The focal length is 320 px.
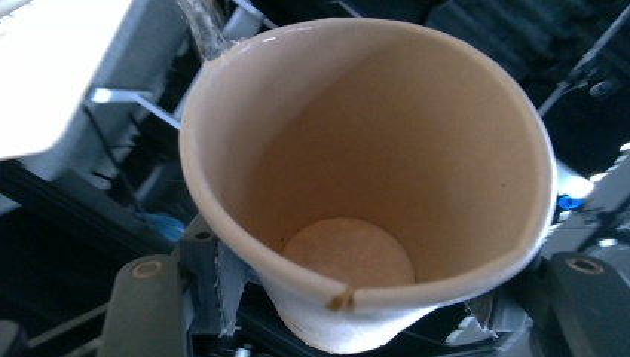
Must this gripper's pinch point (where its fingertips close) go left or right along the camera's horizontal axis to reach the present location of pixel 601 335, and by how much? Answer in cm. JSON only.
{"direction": "right", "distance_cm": 3.4}

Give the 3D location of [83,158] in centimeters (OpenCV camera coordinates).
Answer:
(-127.9, -11.0, 177.9)

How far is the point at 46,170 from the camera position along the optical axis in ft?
5.07

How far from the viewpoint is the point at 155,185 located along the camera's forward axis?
67.07 inches

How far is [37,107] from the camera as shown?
12.20 inches

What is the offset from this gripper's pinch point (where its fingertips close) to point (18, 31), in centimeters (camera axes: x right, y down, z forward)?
(-23.7, -11.9, 13.6)

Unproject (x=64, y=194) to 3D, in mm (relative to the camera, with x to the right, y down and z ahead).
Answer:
(-937, 60, 1202)

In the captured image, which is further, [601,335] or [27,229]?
[27,229]

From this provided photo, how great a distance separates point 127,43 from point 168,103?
608 millimetres

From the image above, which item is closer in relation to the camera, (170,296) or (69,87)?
(170,296)

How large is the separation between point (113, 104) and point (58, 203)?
755mm

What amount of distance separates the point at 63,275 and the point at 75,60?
117.7cm

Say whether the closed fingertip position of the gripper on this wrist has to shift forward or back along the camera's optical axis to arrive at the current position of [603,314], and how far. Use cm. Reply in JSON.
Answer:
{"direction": "back", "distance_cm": 6.1}

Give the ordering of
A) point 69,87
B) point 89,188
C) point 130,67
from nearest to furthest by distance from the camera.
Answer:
point 69,87, point 89,188, point 130,67

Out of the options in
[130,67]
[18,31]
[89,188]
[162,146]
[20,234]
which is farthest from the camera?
[162,146]

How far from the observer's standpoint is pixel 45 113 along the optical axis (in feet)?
1.06

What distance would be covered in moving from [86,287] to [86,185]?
41.6cm

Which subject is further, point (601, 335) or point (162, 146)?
point (162, 146)

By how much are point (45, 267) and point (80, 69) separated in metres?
1.17

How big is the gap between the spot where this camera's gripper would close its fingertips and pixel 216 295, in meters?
0.06

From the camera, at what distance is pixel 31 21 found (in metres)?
0.25

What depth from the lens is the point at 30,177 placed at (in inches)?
45.84

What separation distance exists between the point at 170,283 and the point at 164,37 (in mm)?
2045

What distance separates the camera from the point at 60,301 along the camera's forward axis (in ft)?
3.71

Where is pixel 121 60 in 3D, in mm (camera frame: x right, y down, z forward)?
(-929, -567, 1541)

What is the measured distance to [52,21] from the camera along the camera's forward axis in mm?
271

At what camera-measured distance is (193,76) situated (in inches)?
80.63
